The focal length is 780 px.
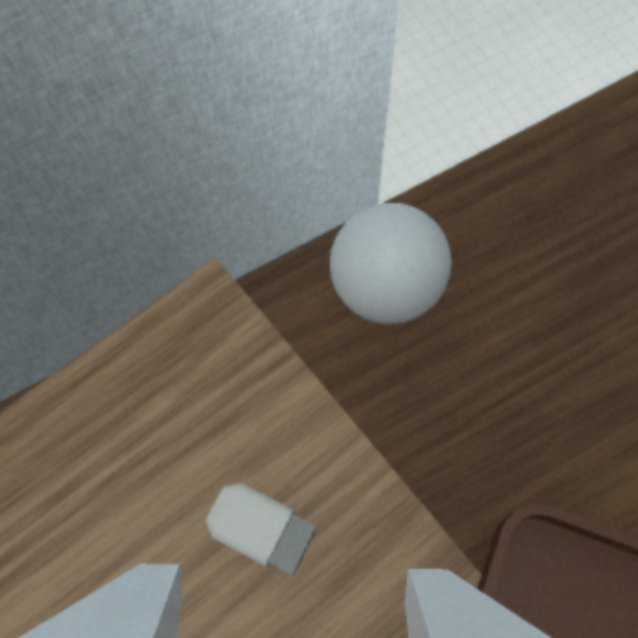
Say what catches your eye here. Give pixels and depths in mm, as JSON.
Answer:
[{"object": "ball", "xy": [390, 263], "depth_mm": 341}, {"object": "plug", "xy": [260, 527], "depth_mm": 335}]

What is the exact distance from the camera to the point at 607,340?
1.256 ft

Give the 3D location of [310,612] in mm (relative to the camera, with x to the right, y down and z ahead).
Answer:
(-4, 131, 340)

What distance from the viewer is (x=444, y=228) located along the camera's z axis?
40.6cm

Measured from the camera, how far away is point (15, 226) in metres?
0.814

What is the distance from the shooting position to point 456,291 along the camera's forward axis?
39.4cm

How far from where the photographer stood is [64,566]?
35.0cm

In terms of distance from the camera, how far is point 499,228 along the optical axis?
0.406 metres

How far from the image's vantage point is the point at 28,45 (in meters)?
0.629

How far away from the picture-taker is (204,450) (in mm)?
367

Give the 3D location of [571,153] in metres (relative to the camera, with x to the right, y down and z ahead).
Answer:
(0.135, -0.088, 0.420)
